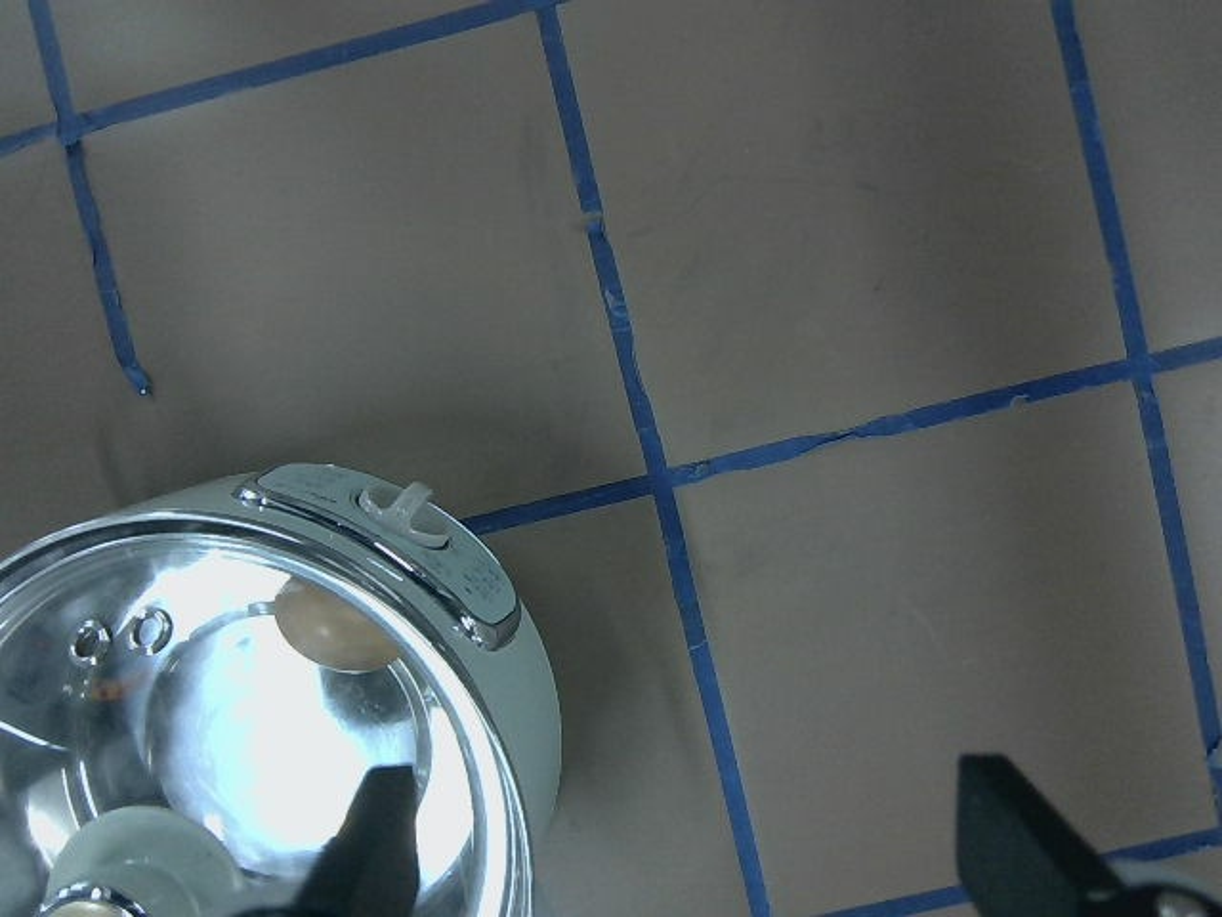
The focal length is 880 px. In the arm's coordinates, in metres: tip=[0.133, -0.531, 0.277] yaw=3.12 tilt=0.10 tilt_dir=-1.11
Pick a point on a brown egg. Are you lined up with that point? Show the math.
Brown egg: pixel (319, 625)
Where the gripper would land: (667, 573)
Offset right in the image ≈ -0.145 m
Offset up in the image ≈ -0.010 m
Image right, in the arm's axes = (cos(yaw), sin(yaw)) = (cos(3.12), sin(3.12)) = (-1.000, 0.022)
Image up, in the arm's axes = (-sin(yaw), cos(yaw)) = (-0.022, -1.000)
Move = offset right * image right + offset up * image up = -0.145 * (-1.000, 0.022) + (-0.010) * (-0.022, -1.000) = (0.145, 0.007) m
Target = tip + move = (0.133, -0.531) + (0.145, 0.007) = (0.278, -0.524) m
Distance to move = sqrt(0.145^2 + 0.007^2) = 0.145 m
Lined up (within 0.02 m)? 0.145 >= 0.02, so no
